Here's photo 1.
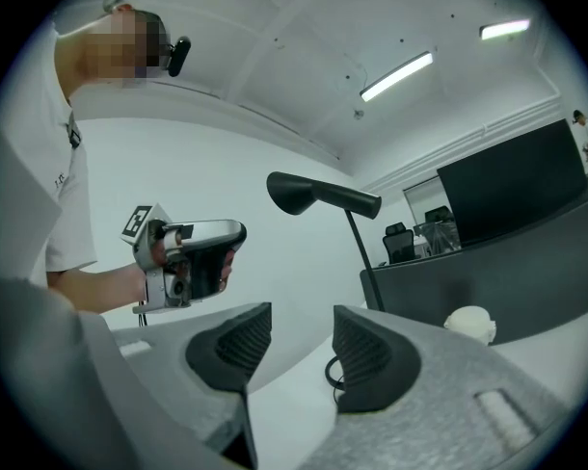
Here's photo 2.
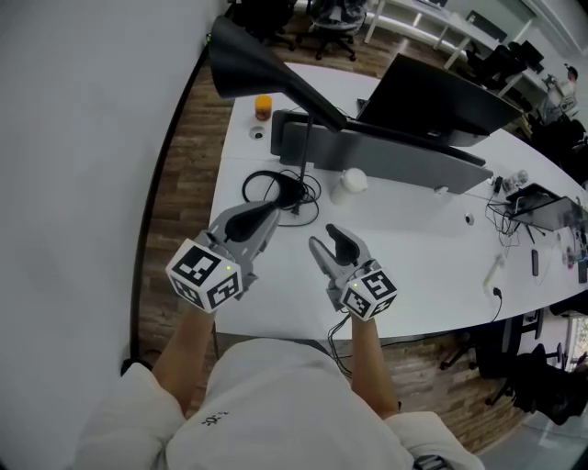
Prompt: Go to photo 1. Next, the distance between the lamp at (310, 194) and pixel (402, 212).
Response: 3.27 m

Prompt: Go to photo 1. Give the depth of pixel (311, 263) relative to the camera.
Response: 1.58 m

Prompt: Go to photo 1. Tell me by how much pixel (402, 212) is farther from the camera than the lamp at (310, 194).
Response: 2.32 m

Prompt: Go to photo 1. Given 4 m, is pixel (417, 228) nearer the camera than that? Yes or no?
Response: yes

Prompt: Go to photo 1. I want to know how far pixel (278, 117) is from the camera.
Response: 2.26 m

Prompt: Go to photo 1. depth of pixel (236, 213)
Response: 1.21 m

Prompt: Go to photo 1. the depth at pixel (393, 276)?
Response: 0.31 m

